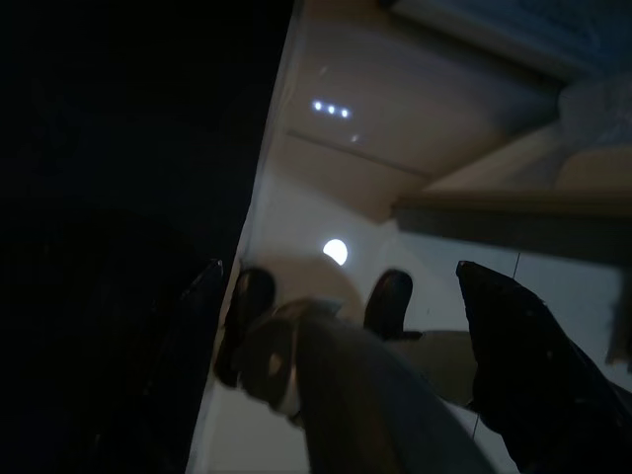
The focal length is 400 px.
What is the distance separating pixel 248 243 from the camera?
0.662 m

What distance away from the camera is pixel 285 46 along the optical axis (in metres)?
0.629

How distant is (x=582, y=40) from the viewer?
2.095ft

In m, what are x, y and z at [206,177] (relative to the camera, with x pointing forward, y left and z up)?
(0.635, 0.177, 0.093)

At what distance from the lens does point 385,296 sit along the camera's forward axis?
0.704 m

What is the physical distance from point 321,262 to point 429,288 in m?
0.214

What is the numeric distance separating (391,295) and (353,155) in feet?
0.826

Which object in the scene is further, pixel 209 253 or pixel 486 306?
pixel 209 253

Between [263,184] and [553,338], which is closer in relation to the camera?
[553,338]

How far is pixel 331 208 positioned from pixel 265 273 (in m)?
0.150

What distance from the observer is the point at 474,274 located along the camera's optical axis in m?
0.104

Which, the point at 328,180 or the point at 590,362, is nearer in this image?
the point at 590,362

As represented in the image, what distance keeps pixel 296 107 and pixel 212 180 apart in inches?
6.93

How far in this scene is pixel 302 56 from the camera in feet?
2.059

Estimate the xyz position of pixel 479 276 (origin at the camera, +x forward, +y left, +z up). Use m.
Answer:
(0.102, -0.041, -0.010)

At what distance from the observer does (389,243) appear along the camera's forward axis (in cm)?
70.3

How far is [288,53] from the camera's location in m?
0.632

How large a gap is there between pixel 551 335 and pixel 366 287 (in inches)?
24.69

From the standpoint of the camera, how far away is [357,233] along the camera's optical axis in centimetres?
68.4

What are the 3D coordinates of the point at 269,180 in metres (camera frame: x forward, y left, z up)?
(0.635, 0.079, 0.088)

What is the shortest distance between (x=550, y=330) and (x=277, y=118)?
1.977ft
